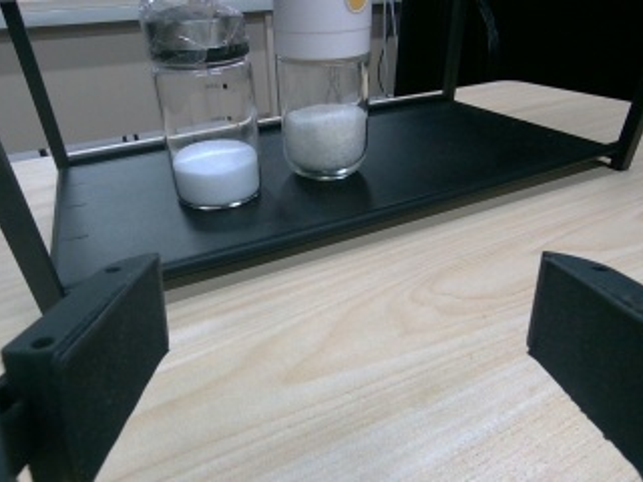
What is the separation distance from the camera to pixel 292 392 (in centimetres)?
16.2

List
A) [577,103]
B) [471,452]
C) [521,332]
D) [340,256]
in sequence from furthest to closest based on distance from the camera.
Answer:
1. [577,103]
2. [340,256]
3. [521,332]
4. [471,452]

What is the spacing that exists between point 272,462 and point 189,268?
0.105 meters

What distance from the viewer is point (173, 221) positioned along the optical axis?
260mm

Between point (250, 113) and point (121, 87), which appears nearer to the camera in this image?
point (250, 113)

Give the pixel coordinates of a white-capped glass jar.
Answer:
(320, 85)

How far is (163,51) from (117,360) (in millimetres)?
194

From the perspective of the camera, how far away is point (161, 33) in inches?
8.57

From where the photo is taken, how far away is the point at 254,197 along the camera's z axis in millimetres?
284

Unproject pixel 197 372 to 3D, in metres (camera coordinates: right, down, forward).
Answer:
(-0.049, 0.052, 0.171)

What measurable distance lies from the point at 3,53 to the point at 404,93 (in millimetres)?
1255

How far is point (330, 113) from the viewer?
0.894 ft

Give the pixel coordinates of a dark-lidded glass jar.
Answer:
(201, 111)

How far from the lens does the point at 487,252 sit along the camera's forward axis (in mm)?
242

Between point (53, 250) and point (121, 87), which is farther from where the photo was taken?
point (121, 87)

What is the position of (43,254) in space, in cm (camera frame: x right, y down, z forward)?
(-11.5, 0.5, 17.5)

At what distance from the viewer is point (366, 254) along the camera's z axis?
0.243 meters

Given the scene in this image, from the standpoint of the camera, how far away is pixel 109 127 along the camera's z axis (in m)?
1.484

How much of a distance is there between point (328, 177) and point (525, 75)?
126.8cm
